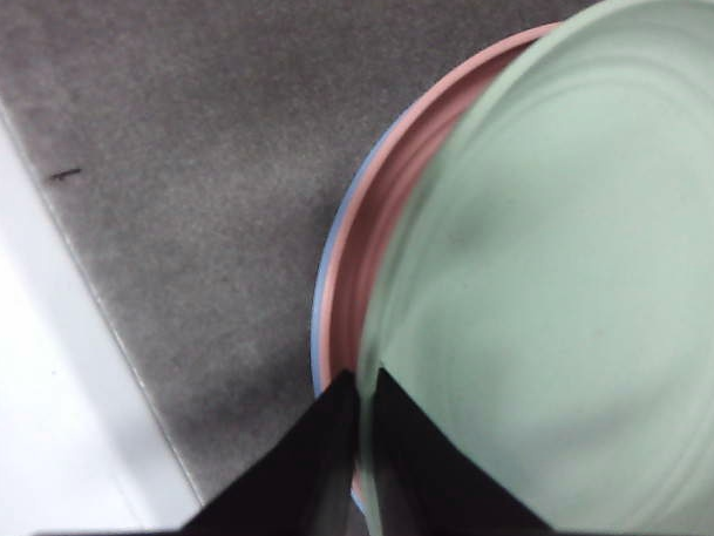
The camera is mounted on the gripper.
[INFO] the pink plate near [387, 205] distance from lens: 17 cm.
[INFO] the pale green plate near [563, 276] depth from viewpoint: 16 cm.
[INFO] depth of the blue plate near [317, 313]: 16 cm.
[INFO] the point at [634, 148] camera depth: 15 cm.
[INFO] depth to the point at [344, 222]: 16 cm.
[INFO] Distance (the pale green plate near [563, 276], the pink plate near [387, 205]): 6 cm.
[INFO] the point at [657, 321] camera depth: 18 cm.
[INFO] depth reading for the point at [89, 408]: 17 cm.
